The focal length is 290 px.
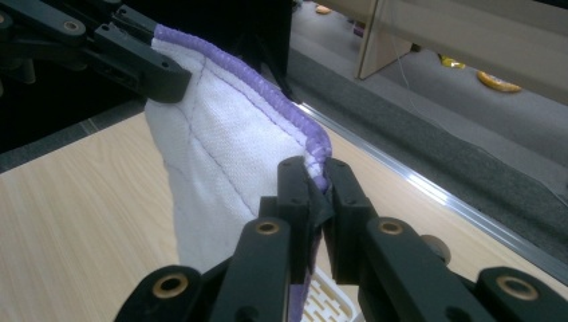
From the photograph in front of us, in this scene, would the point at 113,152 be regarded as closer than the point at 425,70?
Yes

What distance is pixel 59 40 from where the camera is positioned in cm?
11.7

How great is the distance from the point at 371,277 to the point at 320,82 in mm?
1772

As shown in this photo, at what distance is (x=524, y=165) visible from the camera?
1.346 meters

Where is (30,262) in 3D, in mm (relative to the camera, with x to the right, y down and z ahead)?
(-332, 133, 379)

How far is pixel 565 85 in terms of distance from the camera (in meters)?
1.119

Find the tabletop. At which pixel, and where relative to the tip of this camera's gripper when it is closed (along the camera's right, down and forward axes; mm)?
[73,222], offset (-314, 82, 307)

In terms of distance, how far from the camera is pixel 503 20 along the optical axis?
114.9cm

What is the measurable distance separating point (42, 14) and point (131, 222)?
1.179 feet

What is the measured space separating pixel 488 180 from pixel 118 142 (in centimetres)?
143.0

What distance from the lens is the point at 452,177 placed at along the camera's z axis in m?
1.290

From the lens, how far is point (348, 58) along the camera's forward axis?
1.944 metres

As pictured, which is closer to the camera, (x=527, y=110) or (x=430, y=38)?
(x=430, y=38)

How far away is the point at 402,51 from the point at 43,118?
6.668 ft

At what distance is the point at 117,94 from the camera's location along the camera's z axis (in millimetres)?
1452

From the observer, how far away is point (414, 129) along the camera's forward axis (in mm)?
1491

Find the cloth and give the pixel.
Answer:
(221, 153)

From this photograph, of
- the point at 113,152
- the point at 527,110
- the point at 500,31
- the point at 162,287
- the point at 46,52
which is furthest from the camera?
the point at 527,110

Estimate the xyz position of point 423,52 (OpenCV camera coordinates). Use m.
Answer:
(0.980, -0.752, 2.019)
